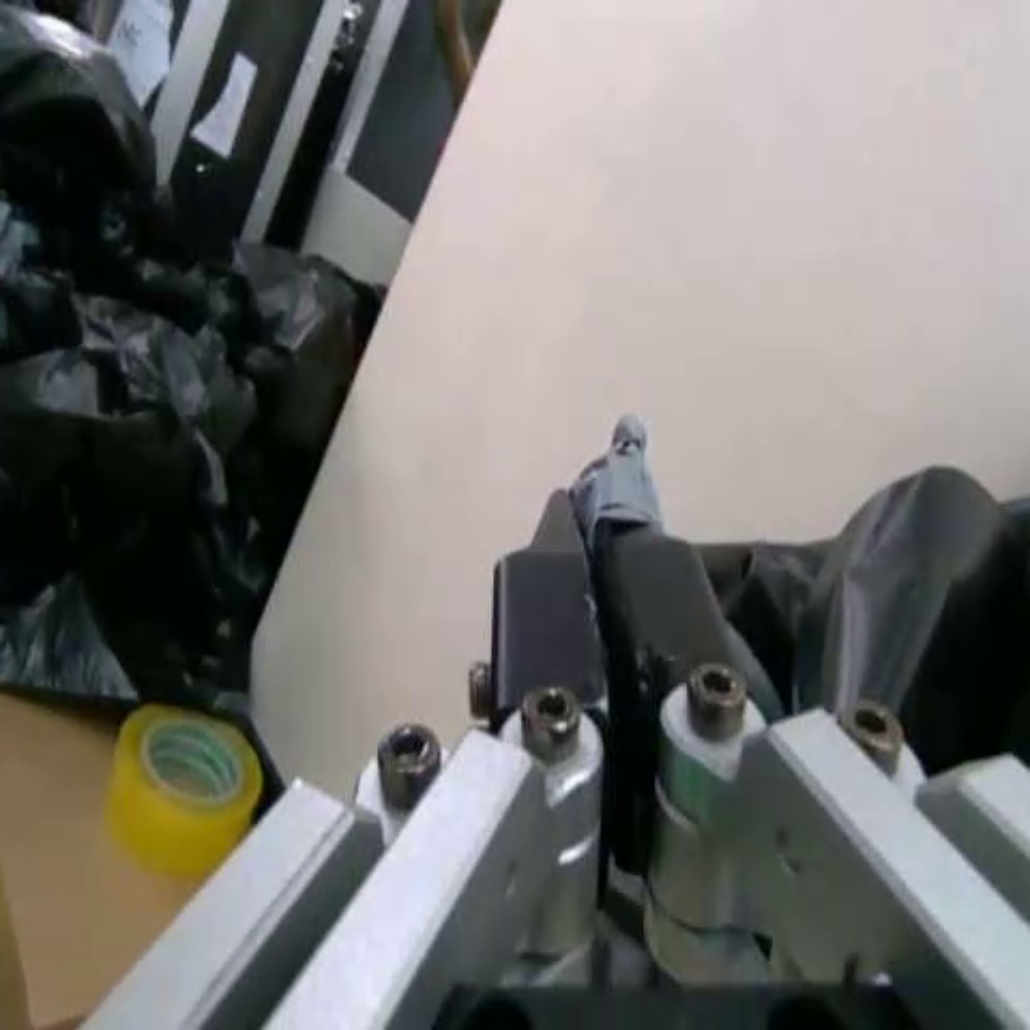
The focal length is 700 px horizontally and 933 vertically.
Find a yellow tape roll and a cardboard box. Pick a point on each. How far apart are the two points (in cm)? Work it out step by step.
Yellow tape roll: pixel (187, 773), depth ~ 60.2 cm
Cardboard box: pixel (74, 913), depth ~ 46.8 cm
Gap across the image ~ 3.8 cm
Depth gap = 60.2 - 46.8 = 13.4 cm
Distance = sqrt(gap across the image**2 + depth gap**2) = sqrt(3.8**2 + 13.4**2) = 13.9 cm
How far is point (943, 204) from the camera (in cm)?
41.6
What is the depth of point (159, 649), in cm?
66.0
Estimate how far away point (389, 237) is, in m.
1.004
